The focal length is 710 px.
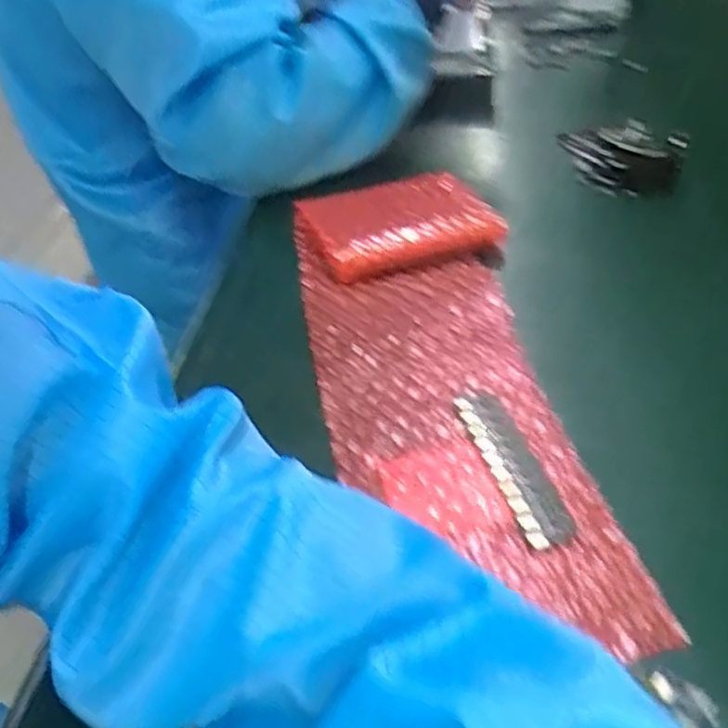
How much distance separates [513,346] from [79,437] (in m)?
0.255

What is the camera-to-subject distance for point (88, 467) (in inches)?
9.44

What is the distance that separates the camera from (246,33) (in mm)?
523

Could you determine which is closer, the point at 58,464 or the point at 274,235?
the point at 58,464

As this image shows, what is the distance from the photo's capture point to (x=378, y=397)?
39.7 cm

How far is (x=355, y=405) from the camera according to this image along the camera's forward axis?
15.59 inches

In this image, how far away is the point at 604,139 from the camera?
58.7 cm

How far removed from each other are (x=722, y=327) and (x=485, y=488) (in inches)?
15.93

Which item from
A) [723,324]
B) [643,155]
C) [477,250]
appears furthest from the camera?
[723,324]

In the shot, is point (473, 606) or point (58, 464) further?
point (58, 464)

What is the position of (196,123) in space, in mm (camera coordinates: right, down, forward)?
(-125, -179, 528)

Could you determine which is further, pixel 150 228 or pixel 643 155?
pixel 150 228

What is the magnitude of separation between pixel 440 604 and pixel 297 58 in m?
0.453

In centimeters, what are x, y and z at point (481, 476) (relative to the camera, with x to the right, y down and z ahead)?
(5.8, 5.6, 35.0)

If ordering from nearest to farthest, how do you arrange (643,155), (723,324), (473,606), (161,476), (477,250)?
(473,606) → (161,476) → (477,250) → (643,155) → (723,324)

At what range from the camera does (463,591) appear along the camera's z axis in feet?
0.649

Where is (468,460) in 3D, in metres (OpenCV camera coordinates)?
(0.053, 0.049, 0.358)

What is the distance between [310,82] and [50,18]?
26.3 cm

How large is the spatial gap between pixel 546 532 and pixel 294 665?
0.502 ft

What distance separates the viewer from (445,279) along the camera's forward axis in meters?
0.449

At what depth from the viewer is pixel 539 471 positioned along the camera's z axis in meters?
0.349

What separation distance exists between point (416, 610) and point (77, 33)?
0.580m

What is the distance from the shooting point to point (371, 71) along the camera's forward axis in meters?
0.556
